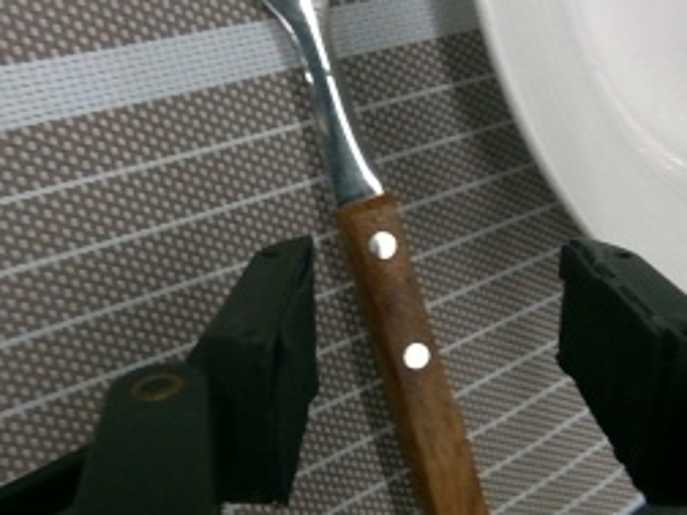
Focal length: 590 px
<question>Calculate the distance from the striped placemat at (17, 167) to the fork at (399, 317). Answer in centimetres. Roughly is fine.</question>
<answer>8 cm</answer>
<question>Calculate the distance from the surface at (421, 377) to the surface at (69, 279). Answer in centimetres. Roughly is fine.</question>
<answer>8 cm</answer>
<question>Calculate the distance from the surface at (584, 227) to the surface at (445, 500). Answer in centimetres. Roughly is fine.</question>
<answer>7 cm</answer>
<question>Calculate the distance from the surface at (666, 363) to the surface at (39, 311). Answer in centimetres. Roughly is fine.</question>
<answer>11 cm</answer>
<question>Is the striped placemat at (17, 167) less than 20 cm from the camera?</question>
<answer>Yep</answer>
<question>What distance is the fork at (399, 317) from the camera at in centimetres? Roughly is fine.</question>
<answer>13 cm</answer>
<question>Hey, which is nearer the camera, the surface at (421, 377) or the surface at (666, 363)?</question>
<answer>The surface at (666, 363)</answer>
